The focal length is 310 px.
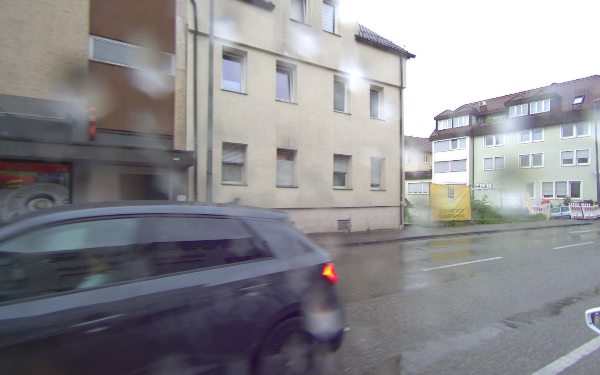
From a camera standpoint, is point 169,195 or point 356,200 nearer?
point 169,195

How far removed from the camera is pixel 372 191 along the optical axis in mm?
12847

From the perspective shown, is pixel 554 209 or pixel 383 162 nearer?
pixel 383 162

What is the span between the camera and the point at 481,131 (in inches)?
1497

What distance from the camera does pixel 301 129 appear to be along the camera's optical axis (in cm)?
1113

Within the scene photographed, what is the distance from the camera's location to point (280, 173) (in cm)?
1100

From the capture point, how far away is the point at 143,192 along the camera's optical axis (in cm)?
880

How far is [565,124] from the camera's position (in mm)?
34884

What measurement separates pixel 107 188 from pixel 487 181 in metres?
40.7

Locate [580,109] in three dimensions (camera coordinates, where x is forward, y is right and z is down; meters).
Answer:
(30.72, 27.77, -7.71)

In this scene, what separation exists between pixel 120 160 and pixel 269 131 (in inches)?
181

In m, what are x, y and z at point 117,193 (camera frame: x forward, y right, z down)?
(8.47, -5.08, 0.10)

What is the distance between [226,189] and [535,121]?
1475 inches

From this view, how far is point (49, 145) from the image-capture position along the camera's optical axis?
6.79 m

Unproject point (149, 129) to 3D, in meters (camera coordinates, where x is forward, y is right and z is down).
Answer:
(8.83, -4.37, -1.66)

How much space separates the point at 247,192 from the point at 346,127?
4.82 meters

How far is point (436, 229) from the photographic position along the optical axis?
1294cm

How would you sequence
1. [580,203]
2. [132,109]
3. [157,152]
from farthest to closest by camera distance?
[580,203] > [132,109] > [157,152]

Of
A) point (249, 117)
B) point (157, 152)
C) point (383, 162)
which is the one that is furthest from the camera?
point (383, 162)

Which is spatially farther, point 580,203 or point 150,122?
point 580,203

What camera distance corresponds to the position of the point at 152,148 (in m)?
7.78

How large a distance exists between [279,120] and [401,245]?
7486mm

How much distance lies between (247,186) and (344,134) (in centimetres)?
451
